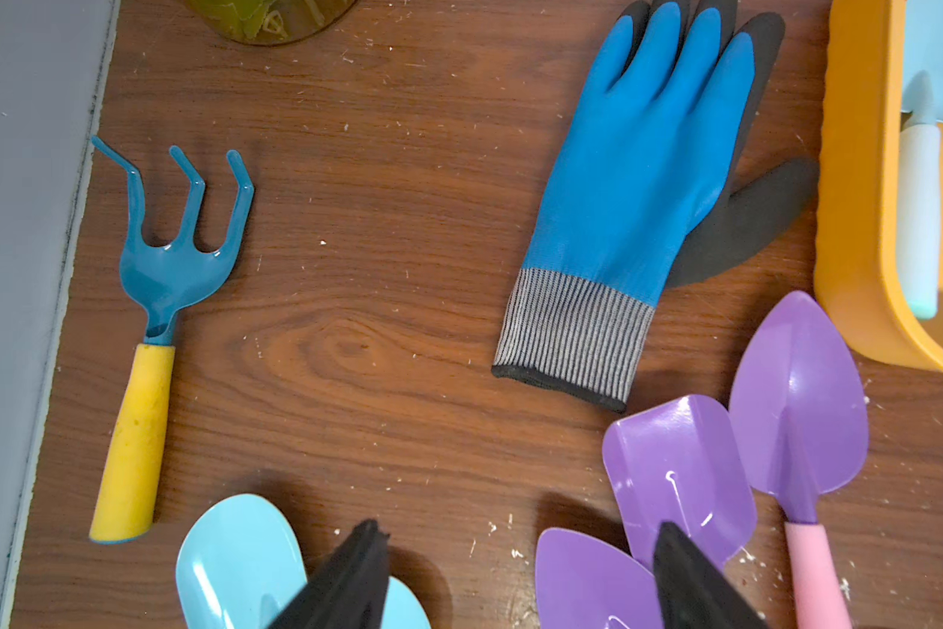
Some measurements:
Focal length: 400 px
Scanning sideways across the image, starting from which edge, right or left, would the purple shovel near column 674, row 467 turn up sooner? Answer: right
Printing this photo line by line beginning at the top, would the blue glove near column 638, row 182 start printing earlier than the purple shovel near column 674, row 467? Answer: yes
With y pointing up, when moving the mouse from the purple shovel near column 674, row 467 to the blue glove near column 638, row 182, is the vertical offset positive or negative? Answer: positive
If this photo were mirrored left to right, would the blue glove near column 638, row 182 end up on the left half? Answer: yes
